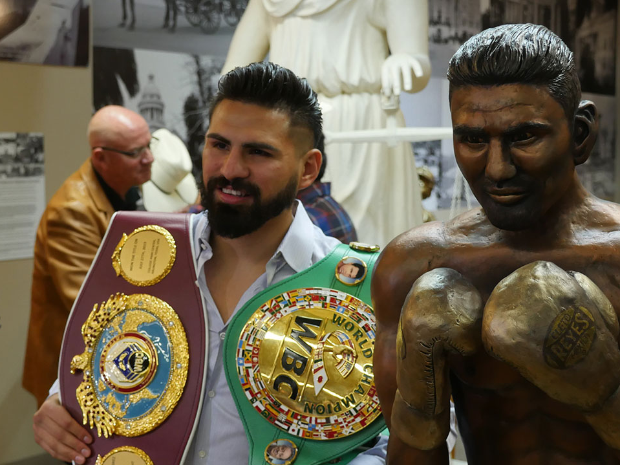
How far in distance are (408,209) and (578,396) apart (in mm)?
2766

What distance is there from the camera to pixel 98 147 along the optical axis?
12.9 ft

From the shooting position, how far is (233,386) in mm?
1810

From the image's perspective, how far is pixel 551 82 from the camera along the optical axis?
1110 millimetres

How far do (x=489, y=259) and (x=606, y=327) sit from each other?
0.71 feet

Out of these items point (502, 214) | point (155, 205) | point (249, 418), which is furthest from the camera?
point (155, 205)

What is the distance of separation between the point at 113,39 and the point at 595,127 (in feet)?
14.1

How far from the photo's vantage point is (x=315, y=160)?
2092mm

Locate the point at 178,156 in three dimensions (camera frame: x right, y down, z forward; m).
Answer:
(-0.76, -0.44, 4.75)

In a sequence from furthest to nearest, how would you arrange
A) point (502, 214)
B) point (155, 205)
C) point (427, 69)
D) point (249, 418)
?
point (155, 205)
point (427, 69)
point (249, 418)
point (502, 214)

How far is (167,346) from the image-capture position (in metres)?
1.92

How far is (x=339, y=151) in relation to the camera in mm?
3748

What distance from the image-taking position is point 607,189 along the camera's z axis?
25.2 feet

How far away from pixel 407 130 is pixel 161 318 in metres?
1.79

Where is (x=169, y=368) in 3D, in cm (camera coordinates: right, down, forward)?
(-33, 32, 190)

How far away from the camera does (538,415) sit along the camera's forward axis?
119cm

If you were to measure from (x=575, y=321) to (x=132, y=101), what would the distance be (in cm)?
438

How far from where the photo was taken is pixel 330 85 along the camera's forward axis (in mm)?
3662

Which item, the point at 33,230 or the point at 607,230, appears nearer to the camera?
the point at 607,230

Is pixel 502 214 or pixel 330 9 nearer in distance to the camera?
pixel 502 214

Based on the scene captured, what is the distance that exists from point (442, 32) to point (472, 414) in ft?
17.0

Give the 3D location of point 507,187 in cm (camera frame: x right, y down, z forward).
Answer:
(27, -6, 111)

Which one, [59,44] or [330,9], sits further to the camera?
[59,44]
